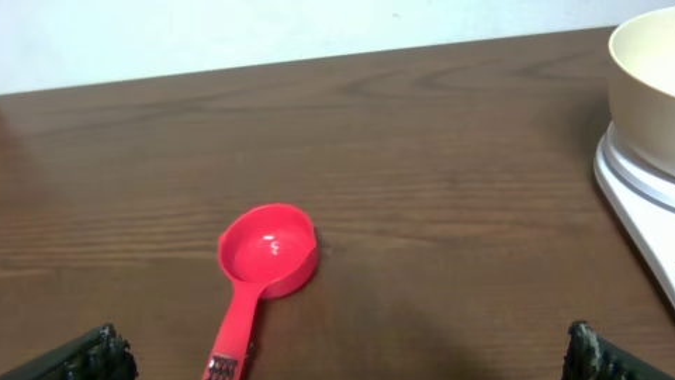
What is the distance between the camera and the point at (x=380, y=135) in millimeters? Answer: 438
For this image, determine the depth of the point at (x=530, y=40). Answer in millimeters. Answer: 563
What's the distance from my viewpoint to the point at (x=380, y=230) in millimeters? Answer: 339
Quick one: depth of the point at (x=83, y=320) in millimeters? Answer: 312
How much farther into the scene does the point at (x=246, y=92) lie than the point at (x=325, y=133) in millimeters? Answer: 99
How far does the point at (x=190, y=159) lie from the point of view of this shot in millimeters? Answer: 454
